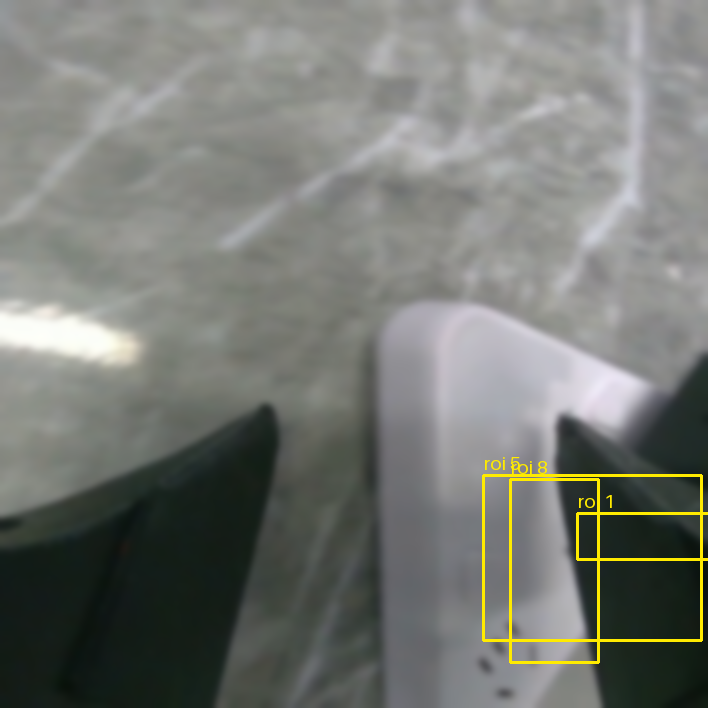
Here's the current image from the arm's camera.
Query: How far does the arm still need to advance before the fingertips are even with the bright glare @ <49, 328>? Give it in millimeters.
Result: Approx. 18 millimeters.
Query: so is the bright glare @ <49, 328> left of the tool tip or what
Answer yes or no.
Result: Yes
